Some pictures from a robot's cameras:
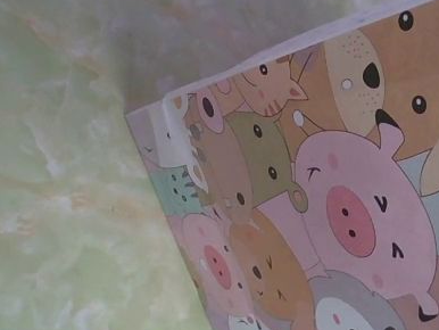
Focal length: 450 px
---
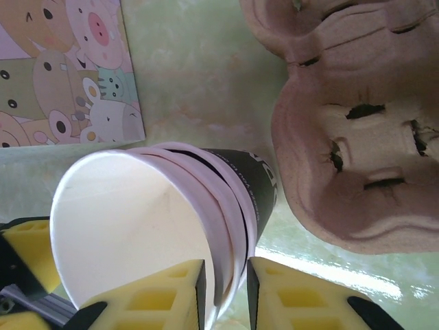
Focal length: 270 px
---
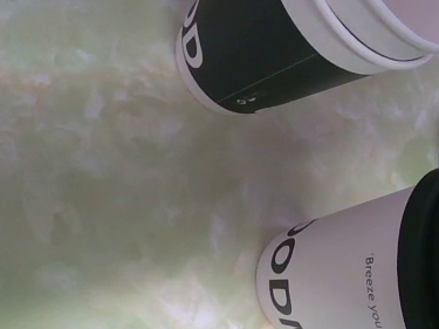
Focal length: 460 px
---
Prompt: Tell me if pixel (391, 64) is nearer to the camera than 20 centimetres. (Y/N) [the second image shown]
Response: Y

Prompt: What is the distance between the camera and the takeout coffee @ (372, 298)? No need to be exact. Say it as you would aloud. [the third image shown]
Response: sixteen centimetres

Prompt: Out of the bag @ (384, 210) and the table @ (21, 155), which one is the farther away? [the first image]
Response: the table

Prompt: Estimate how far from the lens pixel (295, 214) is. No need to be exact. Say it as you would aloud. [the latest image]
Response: twenty-seven centimetres

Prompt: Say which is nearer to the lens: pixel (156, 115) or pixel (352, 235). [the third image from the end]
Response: pixel (352, 235)

